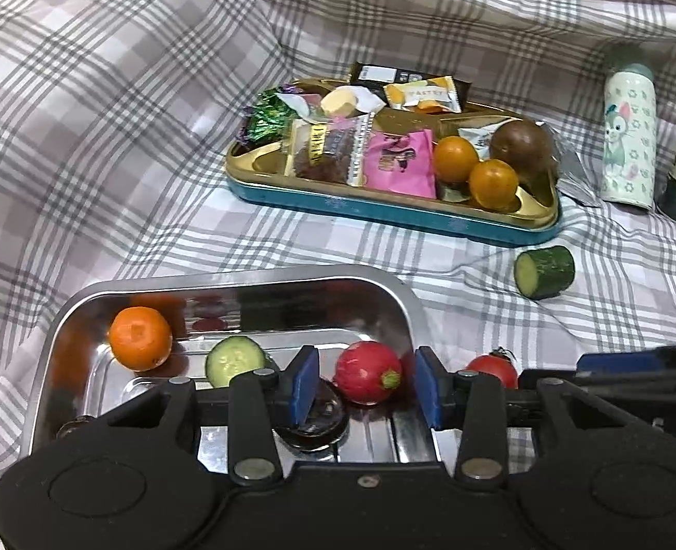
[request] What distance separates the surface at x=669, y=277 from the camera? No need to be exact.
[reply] Roughly 27 centimeters.
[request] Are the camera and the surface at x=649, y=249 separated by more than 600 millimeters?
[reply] nope
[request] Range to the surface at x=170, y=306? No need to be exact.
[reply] 24 centimeters, roughly.
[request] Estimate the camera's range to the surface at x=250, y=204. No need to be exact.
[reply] About 33 centimeters.
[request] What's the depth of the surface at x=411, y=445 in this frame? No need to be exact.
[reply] Maybe 19 centimeters.
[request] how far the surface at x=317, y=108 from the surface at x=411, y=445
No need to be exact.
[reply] That's roughly 31 centimeters.
